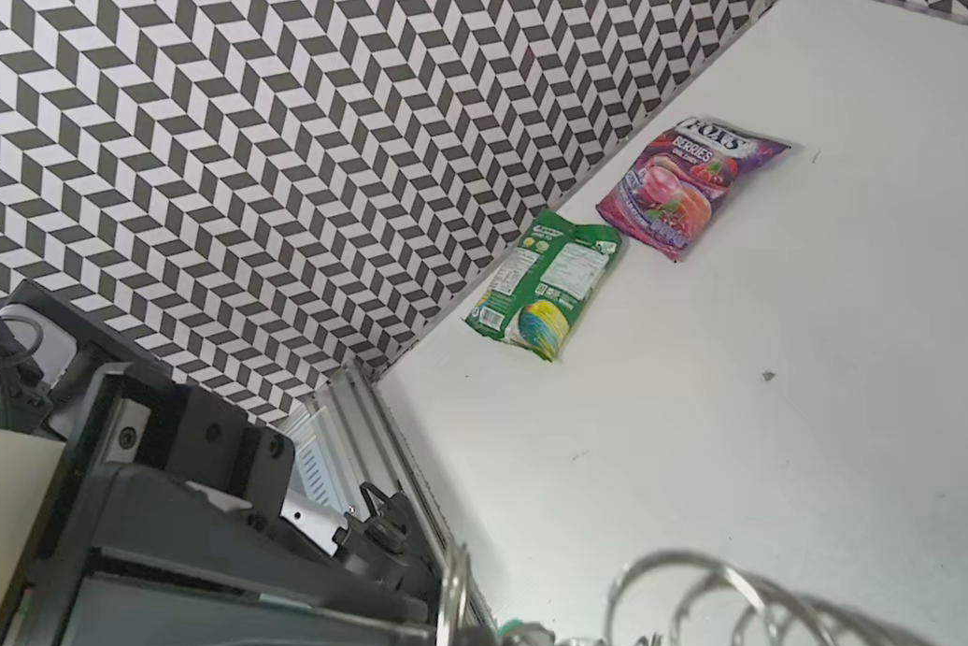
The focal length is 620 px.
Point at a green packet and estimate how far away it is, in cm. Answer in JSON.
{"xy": [543, 282], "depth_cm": 69.5}
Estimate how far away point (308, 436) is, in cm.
77.2
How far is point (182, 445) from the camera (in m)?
0.192
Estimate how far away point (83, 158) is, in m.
0.553
